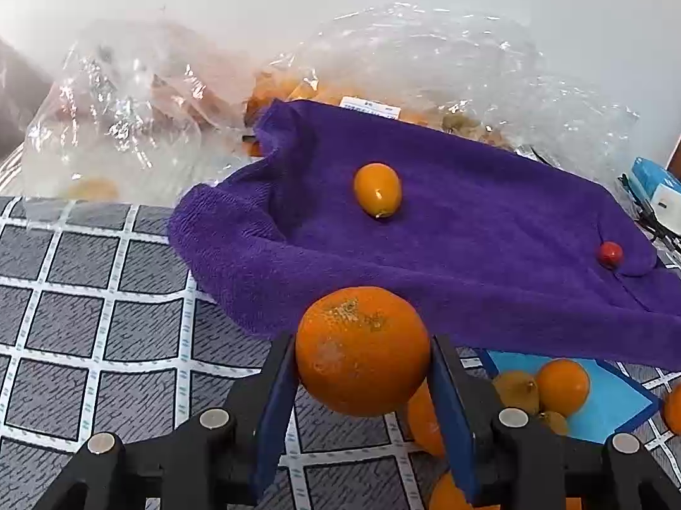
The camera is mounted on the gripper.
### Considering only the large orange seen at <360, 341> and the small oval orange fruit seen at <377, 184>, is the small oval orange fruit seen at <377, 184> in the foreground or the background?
The background

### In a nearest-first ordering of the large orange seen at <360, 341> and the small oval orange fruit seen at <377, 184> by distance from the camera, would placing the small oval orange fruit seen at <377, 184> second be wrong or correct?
Correct

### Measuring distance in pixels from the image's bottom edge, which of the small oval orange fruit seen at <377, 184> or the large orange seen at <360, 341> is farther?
The small oval orange fruit

